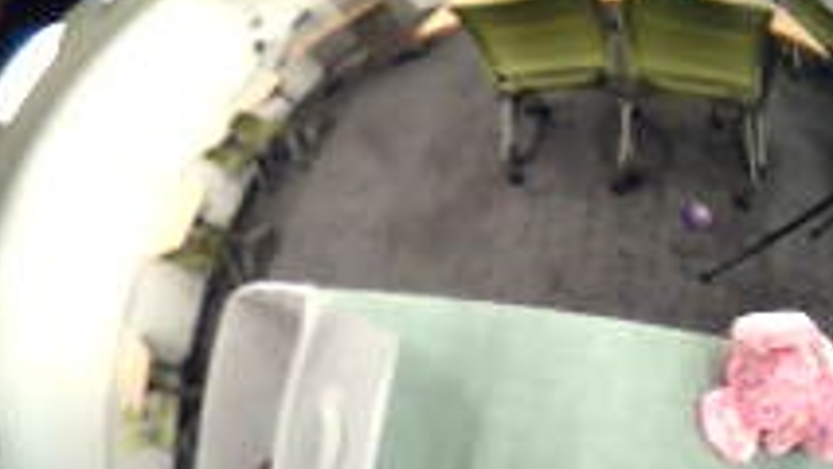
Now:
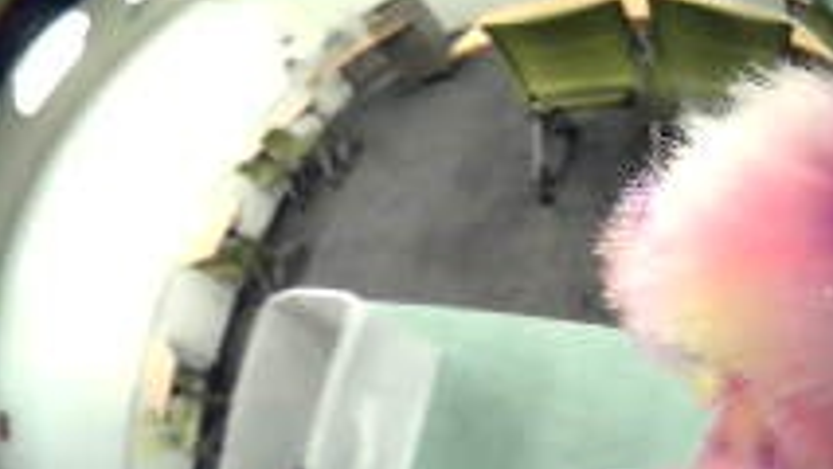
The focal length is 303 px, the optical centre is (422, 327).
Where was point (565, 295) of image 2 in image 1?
[533, 275]
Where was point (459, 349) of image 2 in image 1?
[417, 336]
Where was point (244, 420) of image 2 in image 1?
[215, 414]
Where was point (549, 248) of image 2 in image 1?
[518, 228]
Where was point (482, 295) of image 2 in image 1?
[452, 276]
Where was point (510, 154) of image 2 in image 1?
[480, 134]
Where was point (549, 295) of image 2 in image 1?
[518, 275]
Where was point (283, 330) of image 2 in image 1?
[248, 324]
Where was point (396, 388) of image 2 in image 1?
[357, 376]
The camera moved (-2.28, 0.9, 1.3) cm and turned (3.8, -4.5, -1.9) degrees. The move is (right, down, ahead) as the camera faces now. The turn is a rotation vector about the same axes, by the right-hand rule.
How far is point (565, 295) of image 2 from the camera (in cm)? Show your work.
Match in image 1: (533, 275)
Lens distortion: small
With the camera's turn undone = (533, 275) rotated by (-3.8, 4.5, 1.9) degrees = (561, 298)
Shift in x = 561 - 565 = -4 px, too small to triangulate
Depth ≈ 105.0 cm
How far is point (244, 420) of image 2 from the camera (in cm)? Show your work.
Match in image 1: (215, 414)
Lens distortion: too large to triangulate
Depth ≈ 39.2 cm
